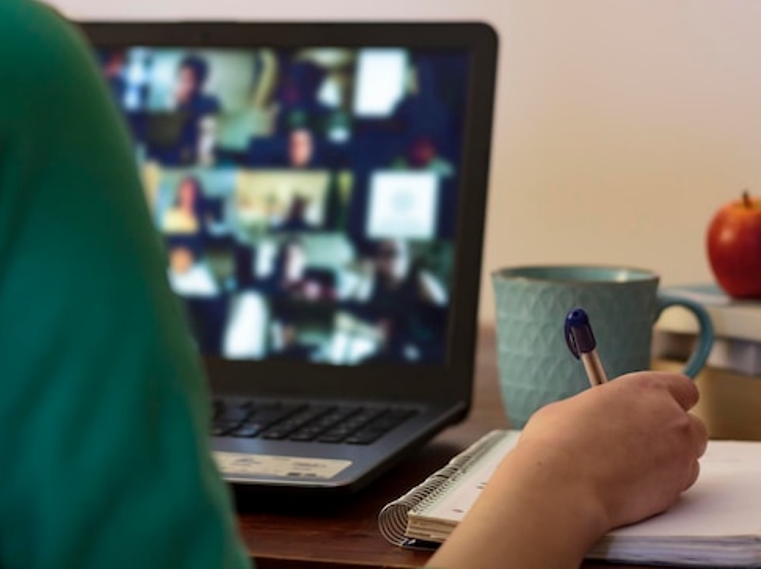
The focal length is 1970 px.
[INFO] the red apple seen at (757, 248) to the book seen at (670, 536) depth separation: 1.0 ft
[INFO] depth of the teal mug seen at (609, 320): 4.0 ft
[INFO] further back: the spot at (121, 295) or the spot at (349, 204): The spot at (349, 204)
[INFO] depth difference (the laptop seen at (316, 224) farther than the spot at (118, 471)): 2.0 ft
[INFO] camera depth of the laptop keyboard seen at (305, 420): 4.0 ft
